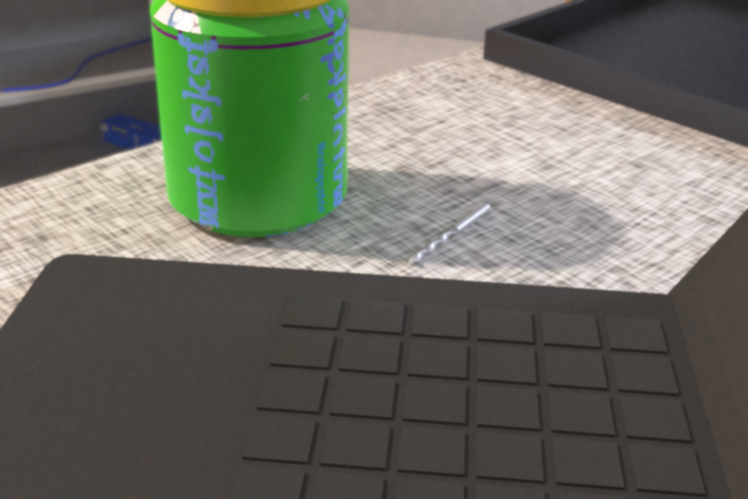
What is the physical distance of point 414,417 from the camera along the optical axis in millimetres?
262

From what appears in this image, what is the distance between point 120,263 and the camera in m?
0.326

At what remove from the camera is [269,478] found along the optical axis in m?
0.242

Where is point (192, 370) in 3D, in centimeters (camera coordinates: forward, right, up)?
(27.8, -5.0, -3.3)

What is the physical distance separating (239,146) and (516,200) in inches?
4.53

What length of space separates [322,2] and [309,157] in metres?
0.053

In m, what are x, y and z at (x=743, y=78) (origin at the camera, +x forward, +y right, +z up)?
(0.508, 0.185, 0.085)

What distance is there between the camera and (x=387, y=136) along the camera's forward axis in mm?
445

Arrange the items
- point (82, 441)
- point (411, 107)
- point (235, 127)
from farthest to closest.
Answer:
point (411, 107)
point (235, 127)
point (82, 441)

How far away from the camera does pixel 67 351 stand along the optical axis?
0.285m

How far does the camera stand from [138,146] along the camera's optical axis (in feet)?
5.662

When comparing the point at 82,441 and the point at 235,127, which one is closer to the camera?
the point at 82,441

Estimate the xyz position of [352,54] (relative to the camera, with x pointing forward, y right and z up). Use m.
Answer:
(3.190, -0.067, 0.610)

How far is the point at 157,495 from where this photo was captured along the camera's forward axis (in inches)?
9.34

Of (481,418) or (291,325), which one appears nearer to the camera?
(481,418)

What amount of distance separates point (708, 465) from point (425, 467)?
2.75 inches

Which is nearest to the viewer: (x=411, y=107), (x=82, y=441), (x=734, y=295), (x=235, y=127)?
(x=82, y=441)

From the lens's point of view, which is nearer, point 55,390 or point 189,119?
point 55,390

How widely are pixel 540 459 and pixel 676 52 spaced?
1.150ft

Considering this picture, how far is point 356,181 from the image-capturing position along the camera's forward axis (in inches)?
16.01

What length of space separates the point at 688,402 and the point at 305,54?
0.161 meters

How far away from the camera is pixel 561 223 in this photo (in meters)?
0.380

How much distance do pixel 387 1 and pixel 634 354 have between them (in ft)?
10.377
